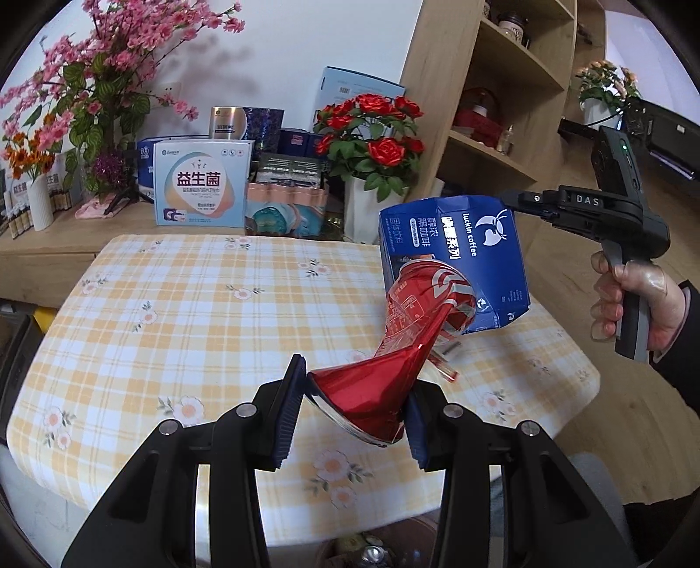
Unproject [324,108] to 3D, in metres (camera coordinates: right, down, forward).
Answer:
(-0.075, -0.576, 0.707)

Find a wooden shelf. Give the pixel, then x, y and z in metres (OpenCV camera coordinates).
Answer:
(505, 163), at (0.463, -0.374, 0.627)

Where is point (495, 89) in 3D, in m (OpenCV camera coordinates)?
(0.601, -0.822, 0.742)

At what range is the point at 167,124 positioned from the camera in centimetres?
64.8

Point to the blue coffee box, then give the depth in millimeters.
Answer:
(455, 245), 241 millimeters

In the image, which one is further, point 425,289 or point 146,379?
point 146,379

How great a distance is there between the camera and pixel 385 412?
0.093 m

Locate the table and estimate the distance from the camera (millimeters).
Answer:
[175,315], 353 millimeters

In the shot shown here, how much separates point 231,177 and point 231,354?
47.5cm

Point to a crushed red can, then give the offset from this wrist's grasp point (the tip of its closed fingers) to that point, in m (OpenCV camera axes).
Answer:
(407, 332), offset (0.027, -0.016, -0.013)

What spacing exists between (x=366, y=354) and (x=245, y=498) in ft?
1.166

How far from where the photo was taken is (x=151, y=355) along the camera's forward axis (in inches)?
11.20

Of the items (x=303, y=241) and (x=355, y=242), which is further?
(x=355, y=242)

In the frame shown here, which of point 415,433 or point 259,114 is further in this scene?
point 259,114

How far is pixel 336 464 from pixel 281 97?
0.974 meters

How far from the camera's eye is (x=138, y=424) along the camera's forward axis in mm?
206

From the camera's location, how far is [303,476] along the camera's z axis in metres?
0.227

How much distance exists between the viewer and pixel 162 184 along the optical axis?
546 millimetres

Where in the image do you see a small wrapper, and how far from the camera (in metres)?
(446, 365), 0.400 metres

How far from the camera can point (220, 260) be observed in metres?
0.495

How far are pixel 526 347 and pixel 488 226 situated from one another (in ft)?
1.361

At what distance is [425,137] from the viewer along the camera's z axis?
62.4cm
